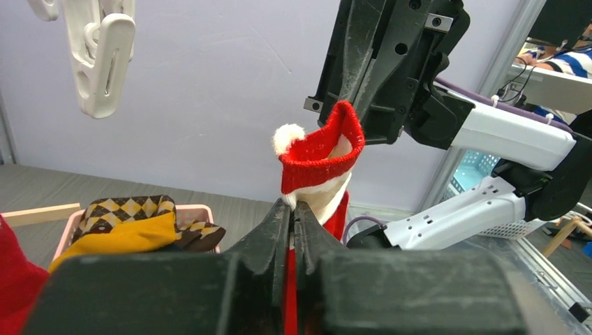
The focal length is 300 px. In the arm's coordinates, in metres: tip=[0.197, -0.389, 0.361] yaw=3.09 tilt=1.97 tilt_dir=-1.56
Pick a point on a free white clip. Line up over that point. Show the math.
Free white clip: pixel (105, 58)
Where the gripper would land: (290, 205)
Offset right in the image ≈ -0.090 m
Offset up in the image ≈ 0.011 m
Image right, in the arm's axes = (cos(yaw), sin(yaw)) = (cos(3.09), sin(3.09)) = (-0.999, 0.052)
Image up, in the arm's axes = (-sin(yaw), cos(yaw)) = (-0.052, -0.999)
Move = offset right * image right + offset up * image up = -0.090 * (-0.999, 0.052) + 0.011 * (-0.052, -0.999) = (0.089, -0.016) m
New position = tip + move = (0.197, -0.389) + (0.089, -0.016) = (0.286, -0.405) m
Distance to move = sqrt(0.089^2 + (-0.016)^2) = 0.090 m
Lined up before the move (within 0.02 m)? 0.090 >= 0.02, so no
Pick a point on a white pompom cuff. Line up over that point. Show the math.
White pompom cuff: pixel (288, 138)
Where the gripper would land: (290, 205)
Offset right in the image ≈ -0.007 m
Offset up in the image ≈ 0.003 m
Image right, in the arm's axes = (cos(yaw), sin(yaw)) = (cos(3.09), sin(3.09)) = (-0.999, 0.052)
Image up, in the arm's axes = (-sin(yaw), cos(yaw)) = (-0.052, -0.999)
Move = offset right * image right + offset up * image up = -0.007 * (-0.999, 0.052) + 0.003 * (-0.052, -0.999) = (0.007, -0.003) m
New position = tip + move = (0.197, -0.389) + (0.007, -0.003) = (0.204, -0.392) m
Distance to move = sqrt(0.007^2 + (-0.003)^2) = 0.008 m
Lined up before the move (within 0.02 m)? 0.008 < 0.02, so yes
